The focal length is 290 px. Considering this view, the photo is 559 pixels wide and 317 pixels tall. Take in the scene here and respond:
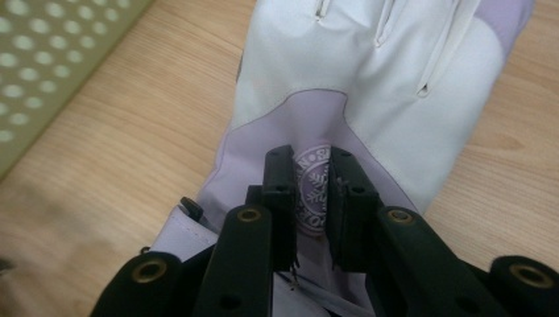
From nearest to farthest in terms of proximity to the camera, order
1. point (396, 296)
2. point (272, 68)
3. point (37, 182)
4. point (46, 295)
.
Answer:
point (396, 296) → point (272, 68) → point (46, 295) → point (37, 182)

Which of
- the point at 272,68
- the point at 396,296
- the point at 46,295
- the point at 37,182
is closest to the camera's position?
the point at 396,296

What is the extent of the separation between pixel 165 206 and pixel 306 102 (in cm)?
14.3

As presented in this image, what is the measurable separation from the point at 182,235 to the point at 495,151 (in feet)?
0.654

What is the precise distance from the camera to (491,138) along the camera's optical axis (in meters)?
0.191

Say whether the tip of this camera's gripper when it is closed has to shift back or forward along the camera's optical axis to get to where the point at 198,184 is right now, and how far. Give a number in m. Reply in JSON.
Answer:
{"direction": "forward", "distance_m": 0.087}

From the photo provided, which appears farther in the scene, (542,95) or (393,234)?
(542,95)

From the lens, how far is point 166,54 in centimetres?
23.8

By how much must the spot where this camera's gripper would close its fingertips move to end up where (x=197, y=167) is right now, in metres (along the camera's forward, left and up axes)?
(0.091, 0.067, 0.000)

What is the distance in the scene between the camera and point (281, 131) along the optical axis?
10.2cm

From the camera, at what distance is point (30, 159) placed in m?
0.216

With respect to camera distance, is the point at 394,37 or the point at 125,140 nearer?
the point at 394,37

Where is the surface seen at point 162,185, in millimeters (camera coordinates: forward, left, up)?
(201, 82, -19)

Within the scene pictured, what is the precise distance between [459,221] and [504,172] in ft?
0.149

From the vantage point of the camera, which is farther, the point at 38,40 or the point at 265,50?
the point at 38,40

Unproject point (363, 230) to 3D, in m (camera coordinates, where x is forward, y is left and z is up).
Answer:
(0.073, -0.021, -0.018)

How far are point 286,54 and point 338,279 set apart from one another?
0.244 ft

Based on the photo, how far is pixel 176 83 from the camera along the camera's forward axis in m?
0.228

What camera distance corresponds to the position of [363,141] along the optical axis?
11.3 centimetres

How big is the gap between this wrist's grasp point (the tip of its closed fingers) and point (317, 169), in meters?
0.021

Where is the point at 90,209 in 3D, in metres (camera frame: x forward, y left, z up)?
(0.200, 0.132, -0.036)

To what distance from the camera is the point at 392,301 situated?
63 mm

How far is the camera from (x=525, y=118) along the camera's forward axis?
0.194 m

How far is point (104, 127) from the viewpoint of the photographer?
0.722 feet

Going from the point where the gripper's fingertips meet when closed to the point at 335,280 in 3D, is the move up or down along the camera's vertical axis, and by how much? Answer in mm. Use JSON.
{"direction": "down", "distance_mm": 30}

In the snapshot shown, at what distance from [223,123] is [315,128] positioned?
0.130 meters

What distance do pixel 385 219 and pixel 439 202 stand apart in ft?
0.450
